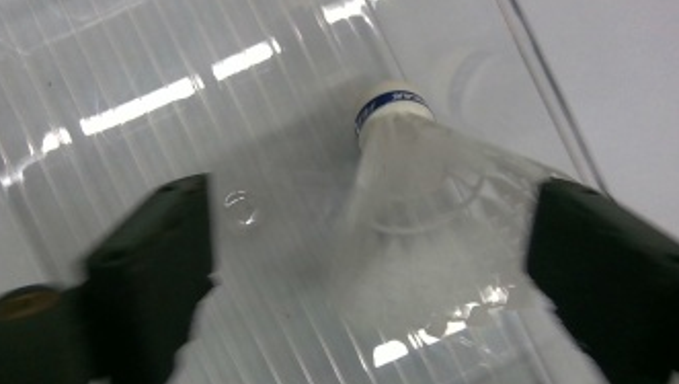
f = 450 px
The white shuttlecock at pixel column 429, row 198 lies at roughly 0.168m from the camera.
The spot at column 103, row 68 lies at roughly 0.160m from the camera.
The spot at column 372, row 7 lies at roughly 0.168m from the camera.
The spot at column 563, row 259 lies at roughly 0.087m from the camera.
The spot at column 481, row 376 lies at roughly 0.171m from the camera.
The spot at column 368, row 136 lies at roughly 0.159m from the camera.
